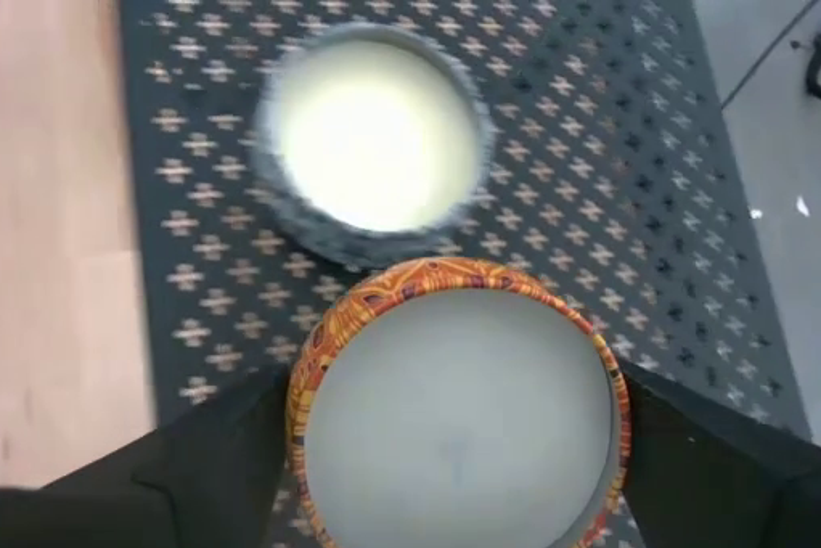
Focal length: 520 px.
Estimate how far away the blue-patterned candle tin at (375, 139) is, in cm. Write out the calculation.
True size ≈ 6.0 cm
Edge pixels: (275, 190), (475, 90)
Apparent size = sqrt((475 - 275)^2 + (190 - 90)^2) = 224 px
Depth = focal length * true size / apparent size = 520 * 6.0 / 224 = 13.9 cm
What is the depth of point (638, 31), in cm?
20.2
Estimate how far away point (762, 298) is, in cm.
19.2
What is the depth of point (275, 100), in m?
0.127
